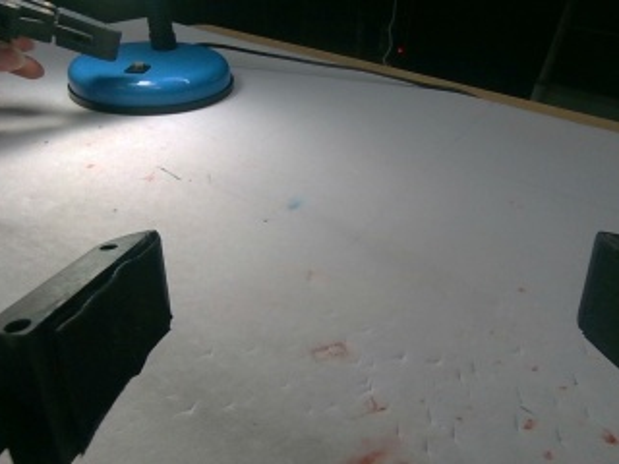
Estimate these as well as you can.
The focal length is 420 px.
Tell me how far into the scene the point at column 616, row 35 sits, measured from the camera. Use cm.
Somewhere near 129.8 cm.
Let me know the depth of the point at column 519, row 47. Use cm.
Roughly 138.2 cm from the viewpoint.
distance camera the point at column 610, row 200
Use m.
The point at column 610, row 200 sits about 0.267 m away.
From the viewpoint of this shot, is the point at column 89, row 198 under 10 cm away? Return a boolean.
False
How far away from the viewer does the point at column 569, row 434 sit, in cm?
I'd estimate 13.9 cm.
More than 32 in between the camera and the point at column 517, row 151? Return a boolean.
False
